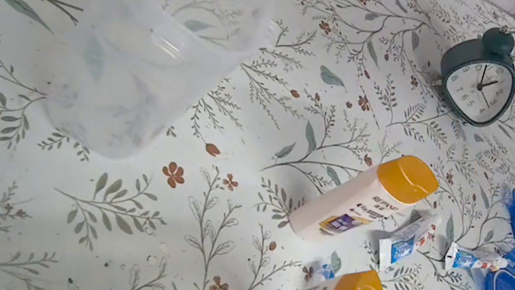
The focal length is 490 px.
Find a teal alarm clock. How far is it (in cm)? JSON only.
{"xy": [480, 82], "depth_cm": 58.5}
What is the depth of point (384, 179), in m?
0.33
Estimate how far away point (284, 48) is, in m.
0.44
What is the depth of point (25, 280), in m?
0.27
